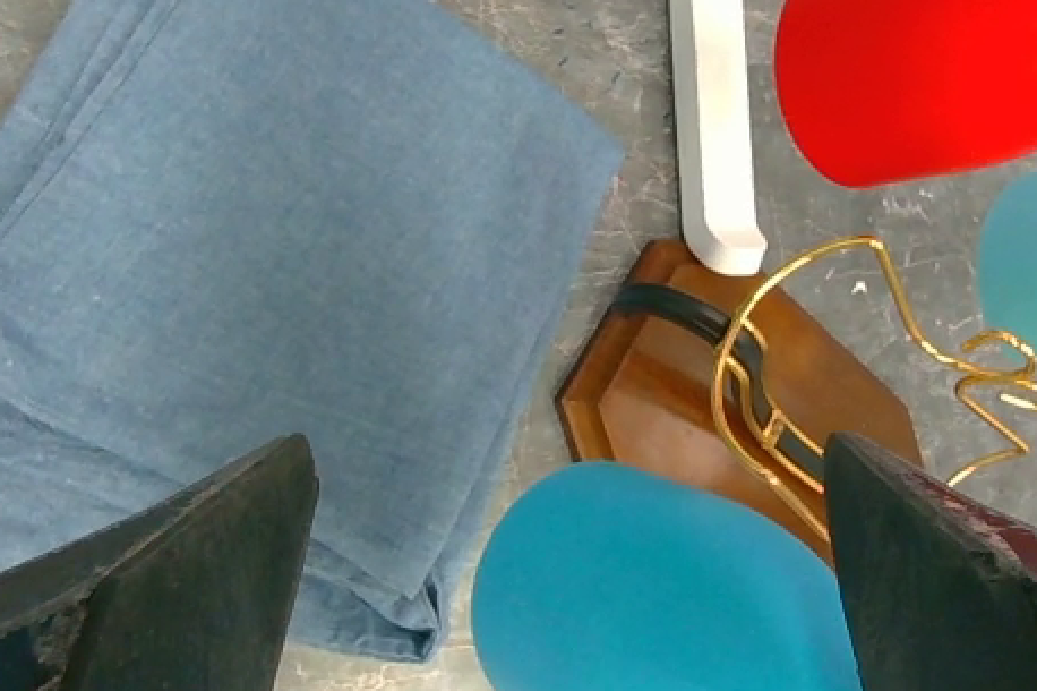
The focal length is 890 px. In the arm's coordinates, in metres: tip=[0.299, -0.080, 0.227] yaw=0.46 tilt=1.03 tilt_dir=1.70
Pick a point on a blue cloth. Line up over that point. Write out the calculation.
Blue cloth: at (270, 205)
Going straight down, the gripper lands at: (318, 424)
Error right in the image ~ -0.018 m
Error up in the image ~ 0.079 m
Image right, in the arm's axes = (cos(yaw), sin(yaw)) = (cos(0.46), sin(0.46)) = (0.896, 0.444)
Image up, in the arm's axes = (-sin(yaw), cos(yaw)) = (-0.444, 0.896)
Move = error right * image right + error up * image up = -0.018 * (0.896, 0.444) + 0.079 * (-0.444, 0.896) = (-0.051, 0.063) m
Goal = tip + move = (0.299, -0.080) + (-0.051, 0.063) = (0.248, -0.017) m
Distance to move = sqrt((-0.051)**2 + 0.063**2) = 0.081 m
Already lined up (within 0.02 m)? 0.081 >= 0.02, so no
